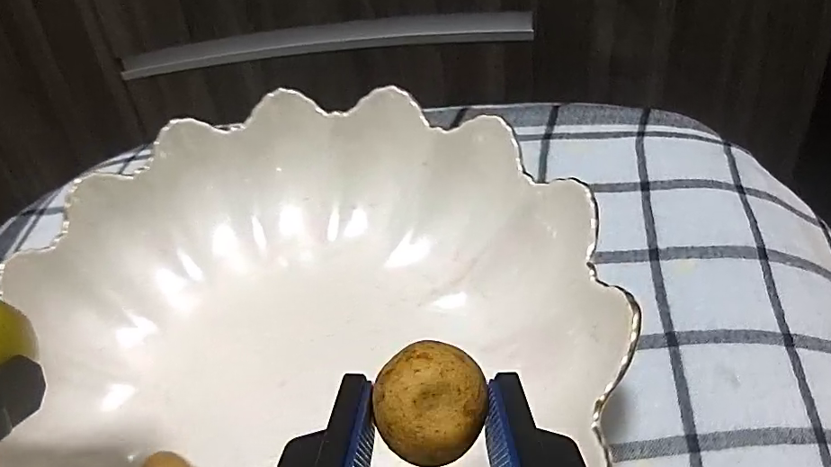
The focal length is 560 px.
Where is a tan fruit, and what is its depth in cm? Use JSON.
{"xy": [428, 398], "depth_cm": 10.6}
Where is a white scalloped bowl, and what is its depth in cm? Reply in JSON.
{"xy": [208, 292], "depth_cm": 27.8}
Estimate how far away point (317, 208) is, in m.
0.293
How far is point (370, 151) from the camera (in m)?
0.285
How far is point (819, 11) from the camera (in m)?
0.529
